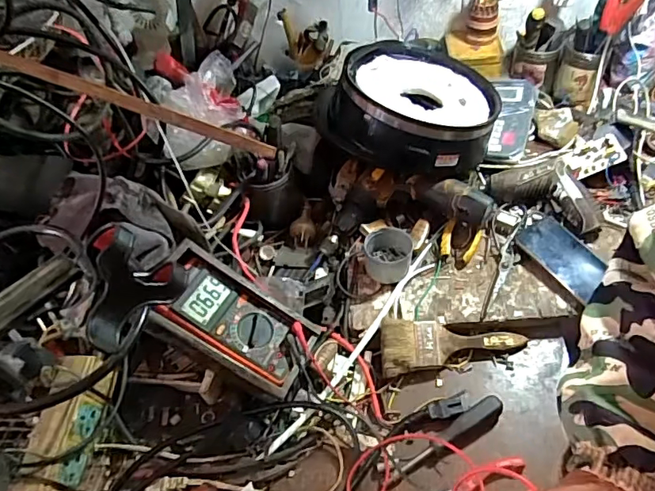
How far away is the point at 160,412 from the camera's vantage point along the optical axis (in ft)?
2.080

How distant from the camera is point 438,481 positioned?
0.556m

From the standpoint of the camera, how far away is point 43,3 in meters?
0.620

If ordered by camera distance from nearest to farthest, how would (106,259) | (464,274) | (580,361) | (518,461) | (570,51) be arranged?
(106,259)
(580,361)
(518,461)
(464,274)
(570,51)

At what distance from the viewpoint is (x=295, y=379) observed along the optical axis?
2.067 feet

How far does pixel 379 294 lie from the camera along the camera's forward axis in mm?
694

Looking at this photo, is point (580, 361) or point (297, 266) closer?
point (580, 361)

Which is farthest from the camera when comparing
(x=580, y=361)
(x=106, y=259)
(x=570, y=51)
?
(x=570, y=51)

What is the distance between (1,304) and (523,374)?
0.568 metres

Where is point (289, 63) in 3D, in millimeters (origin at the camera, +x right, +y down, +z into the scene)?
(-61, -313, 893)

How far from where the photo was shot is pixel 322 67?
0.900 m

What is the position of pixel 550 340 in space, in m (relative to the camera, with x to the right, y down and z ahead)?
(0.305, 0.129, 0.659)

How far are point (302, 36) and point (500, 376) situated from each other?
0.702 metres

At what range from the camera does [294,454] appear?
1.921 ft

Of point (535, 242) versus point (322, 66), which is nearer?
point (535, 242)

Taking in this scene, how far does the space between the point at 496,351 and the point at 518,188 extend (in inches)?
9.97

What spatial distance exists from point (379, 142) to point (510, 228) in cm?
23.4

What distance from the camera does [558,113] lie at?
34.04 inches

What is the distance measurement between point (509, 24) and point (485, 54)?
0.102 metres

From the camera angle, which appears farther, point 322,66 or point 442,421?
point 322,66

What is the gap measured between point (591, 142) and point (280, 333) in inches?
22.02

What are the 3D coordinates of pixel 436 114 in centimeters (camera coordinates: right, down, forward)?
(16.2, -19.3, 73.6)

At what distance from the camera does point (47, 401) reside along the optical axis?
0.398m
